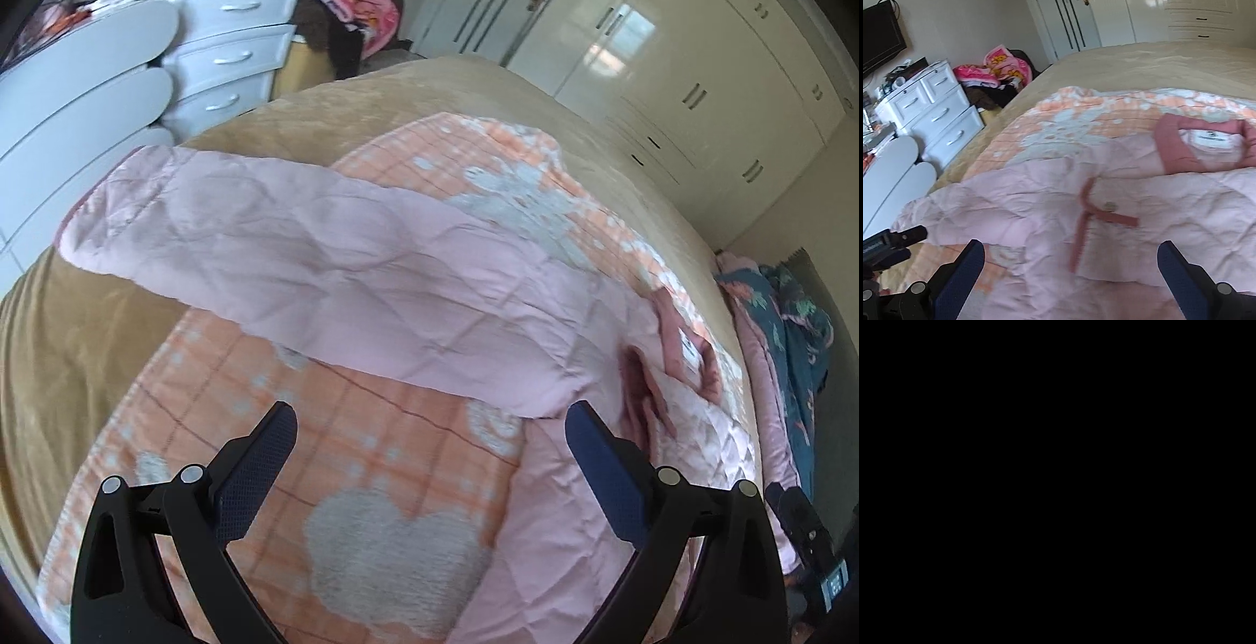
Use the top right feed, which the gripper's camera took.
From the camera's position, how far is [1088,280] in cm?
21.4

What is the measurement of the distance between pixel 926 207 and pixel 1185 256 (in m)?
0.503

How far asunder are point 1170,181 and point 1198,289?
22.4 centimetres

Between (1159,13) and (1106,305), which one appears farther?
(1159,13)

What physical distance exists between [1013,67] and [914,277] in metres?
1.973

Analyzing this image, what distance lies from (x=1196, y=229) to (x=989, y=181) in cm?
36.7

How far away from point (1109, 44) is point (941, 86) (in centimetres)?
185.7

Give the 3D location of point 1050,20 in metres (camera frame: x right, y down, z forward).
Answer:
(-0.158, -2.068, 2.684)

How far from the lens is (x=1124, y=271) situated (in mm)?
189

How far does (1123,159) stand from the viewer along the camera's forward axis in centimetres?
35.2

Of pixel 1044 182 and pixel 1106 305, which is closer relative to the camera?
pixel 1106 305

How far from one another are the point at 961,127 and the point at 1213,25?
2621mm

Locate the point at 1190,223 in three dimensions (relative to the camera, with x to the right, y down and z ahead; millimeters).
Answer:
(147, 68, 201)

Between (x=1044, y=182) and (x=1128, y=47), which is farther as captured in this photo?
(x=1128, y=47)

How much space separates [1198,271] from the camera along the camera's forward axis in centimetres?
6.7

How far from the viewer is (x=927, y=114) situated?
114.7 centimetres

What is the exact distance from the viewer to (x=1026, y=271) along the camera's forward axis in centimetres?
24.4

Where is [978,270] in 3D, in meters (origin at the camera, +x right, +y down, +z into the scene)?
(-0.043, 0.055, 0.094)

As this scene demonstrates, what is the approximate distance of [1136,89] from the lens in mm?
642

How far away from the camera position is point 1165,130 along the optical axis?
356mm

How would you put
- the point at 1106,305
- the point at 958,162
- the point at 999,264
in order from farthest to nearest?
the point at 958,162
the point at 999,264
the point at 1106,305

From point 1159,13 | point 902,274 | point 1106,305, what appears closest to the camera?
point 1106,305

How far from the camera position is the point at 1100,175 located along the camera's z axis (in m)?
0.341
